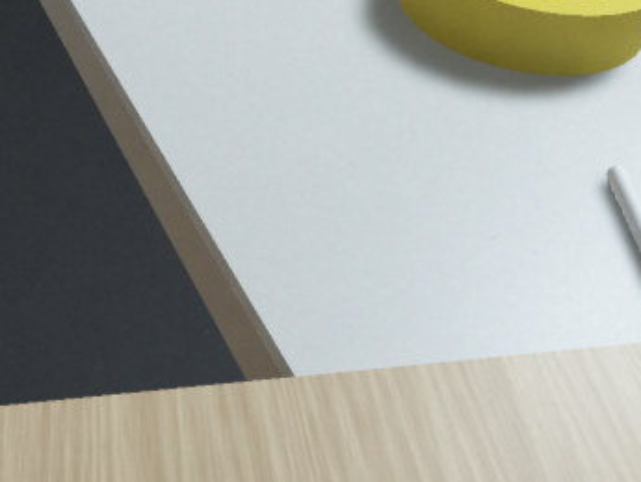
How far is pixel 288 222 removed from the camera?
22.2cm

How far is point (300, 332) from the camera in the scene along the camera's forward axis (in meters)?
0.194

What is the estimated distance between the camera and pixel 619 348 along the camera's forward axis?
20.3 centimetres

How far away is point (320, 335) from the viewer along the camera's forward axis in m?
0.194

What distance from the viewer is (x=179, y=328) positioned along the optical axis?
1.276 meters

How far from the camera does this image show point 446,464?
17.2 centimetres

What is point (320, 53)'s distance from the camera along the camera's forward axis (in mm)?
289

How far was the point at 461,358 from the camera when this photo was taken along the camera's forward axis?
0.638 ft
